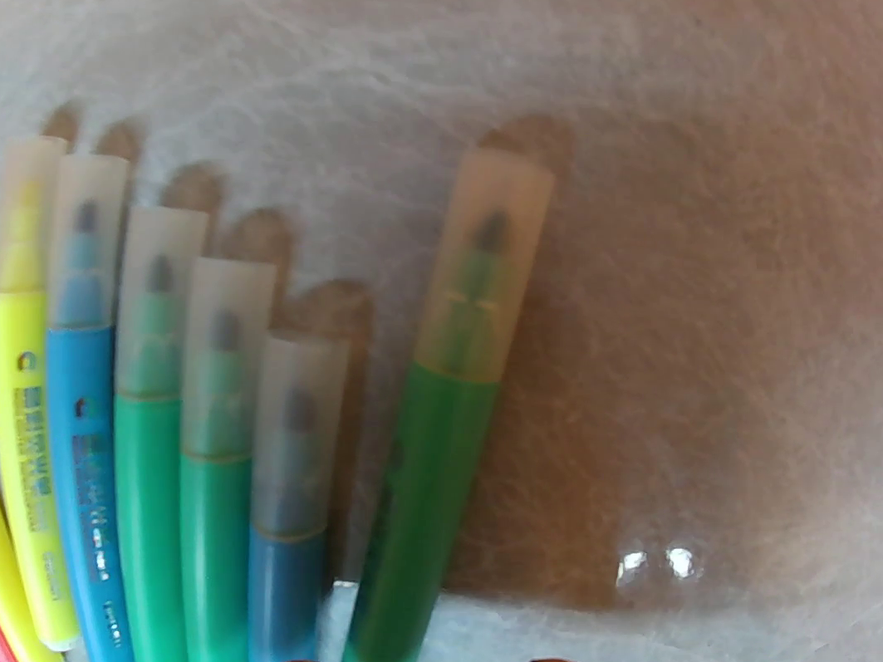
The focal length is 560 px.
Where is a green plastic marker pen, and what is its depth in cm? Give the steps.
Pixel: (502, 193)
Edges: (393, 450), (473, 471)
Size in the image = √((473 - 393)² + (471 - 450)²) = 83 px
Physical size ≈ 1.4 cm
Distance from the camera = focal length × physical size / size in the image = 560 × 1.4 / 83 = 9.4 cm
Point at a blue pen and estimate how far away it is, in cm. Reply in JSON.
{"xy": [89, 208], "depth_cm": 9.7}
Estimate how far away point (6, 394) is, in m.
0.10
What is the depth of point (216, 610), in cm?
10.2
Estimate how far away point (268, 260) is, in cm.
9.9
